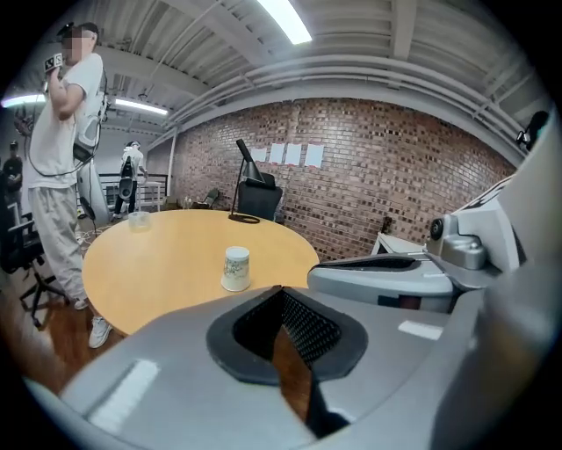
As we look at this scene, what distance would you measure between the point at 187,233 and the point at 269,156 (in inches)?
68.74

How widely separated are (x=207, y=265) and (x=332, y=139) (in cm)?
184.4

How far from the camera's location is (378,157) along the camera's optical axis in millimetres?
1256

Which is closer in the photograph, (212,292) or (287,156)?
(212,292)

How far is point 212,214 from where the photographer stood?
2.898 feet

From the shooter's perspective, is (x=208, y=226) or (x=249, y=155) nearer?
(x=208, y=226)

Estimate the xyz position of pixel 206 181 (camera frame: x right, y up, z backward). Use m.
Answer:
(-1.649, 0.933, -2.683)

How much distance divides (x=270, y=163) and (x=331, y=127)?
0.990 m

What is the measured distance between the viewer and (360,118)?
1.252 meters

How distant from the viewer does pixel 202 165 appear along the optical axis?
8.902ft

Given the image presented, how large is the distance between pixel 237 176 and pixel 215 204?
2.738ft

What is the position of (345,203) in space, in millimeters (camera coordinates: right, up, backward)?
(794, 239, -1510)

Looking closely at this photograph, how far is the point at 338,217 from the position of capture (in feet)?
5.150

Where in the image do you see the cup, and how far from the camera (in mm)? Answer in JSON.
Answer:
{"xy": [236, 268], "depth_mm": 284}

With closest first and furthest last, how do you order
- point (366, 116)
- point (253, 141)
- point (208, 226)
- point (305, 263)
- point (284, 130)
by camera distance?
1. point (305, 263)
2. point (208, 226)
3. point (366, 116)
4. point (284, 130)
5. point (253, 141)

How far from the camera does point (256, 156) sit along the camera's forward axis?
1.988m

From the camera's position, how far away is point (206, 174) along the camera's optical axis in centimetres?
265.6

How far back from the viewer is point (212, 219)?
790 mm
